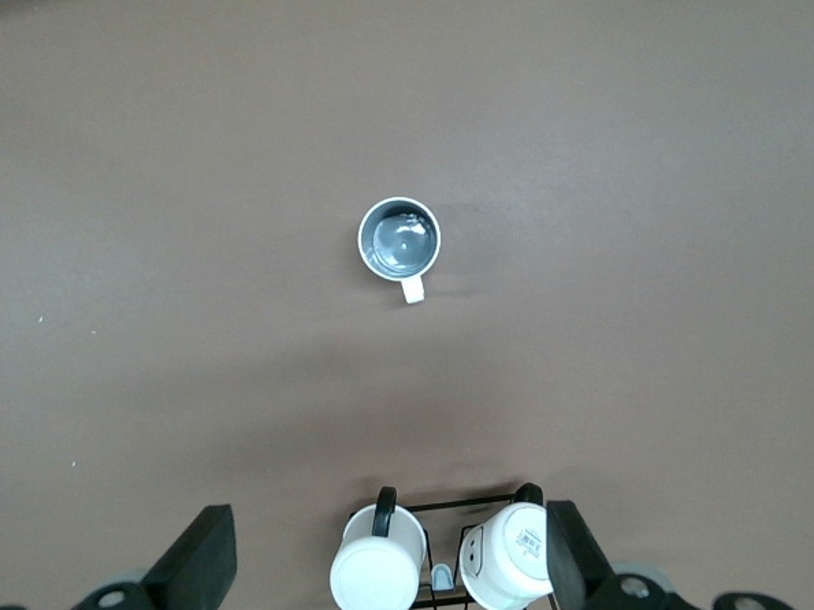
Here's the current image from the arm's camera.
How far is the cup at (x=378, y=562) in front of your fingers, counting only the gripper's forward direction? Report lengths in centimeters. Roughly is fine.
about 31 cm
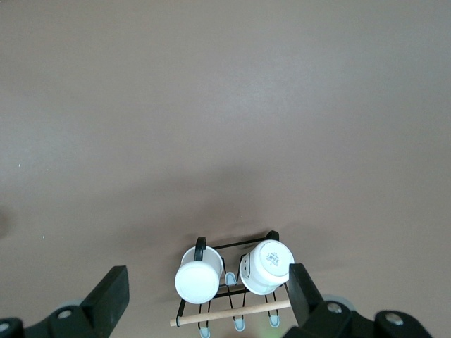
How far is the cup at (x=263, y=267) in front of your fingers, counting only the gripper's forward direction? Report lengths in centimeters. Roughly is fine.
about 34 cm
